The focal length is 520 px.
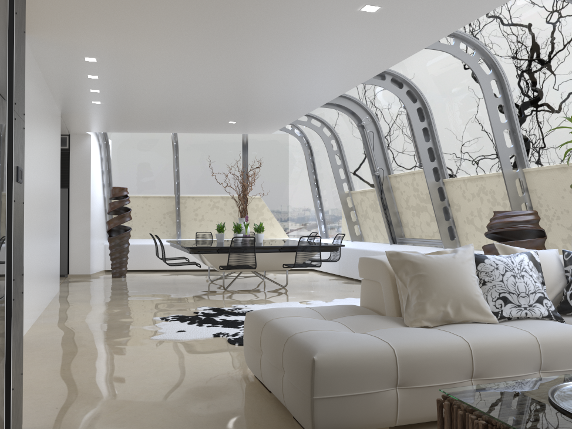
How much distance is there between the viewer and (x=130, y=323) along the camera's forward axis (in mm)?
5698

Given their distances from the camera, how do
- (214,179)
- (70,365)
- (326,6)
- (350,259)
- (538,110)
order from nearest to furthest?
(70,365) → (326,6) → (538,110) → (350,259) → (214,179)

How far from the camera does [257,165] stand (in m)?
11.9

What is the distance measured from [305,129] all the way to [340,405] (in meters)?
9.18

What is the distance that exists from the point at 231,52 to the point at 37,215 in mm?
2881

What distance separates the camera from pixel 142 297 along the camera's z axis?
7719 millimetres

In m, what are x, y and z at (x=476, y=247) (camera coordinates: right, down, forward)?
(2.67, 0.47, 7.30)

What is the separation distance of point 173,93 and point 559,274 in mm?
5406

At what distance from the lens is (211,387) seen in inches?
138

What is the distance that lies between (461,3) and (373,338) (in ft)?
9.73

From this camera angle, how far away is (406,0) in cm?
421

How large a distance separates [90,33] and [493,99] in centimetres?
440

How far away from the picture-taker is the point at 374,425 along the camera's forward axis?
262cm

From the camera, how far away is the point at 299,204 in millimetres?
12235

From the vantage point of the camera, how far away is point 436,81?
700cm

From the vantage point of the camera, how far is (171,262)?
11664mm

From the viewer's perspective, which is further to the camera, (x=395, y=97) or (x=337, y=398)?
(x=395, y=97)

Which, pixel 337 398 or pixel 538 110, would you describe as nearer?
pixel 337 398

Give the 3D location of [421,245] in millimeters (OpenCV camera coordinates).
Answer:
(2225, 510, 8536)

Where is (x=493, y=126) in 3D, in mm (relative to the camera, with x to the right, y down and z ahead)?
(2393, -1015, 6017)

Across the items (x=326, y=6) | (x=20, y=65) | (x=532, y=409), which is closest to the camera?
(x=532, y=409)

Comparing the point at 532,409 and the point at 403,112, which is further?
the point at 403,112

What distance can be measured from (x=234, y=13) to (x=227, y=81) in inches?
85.2
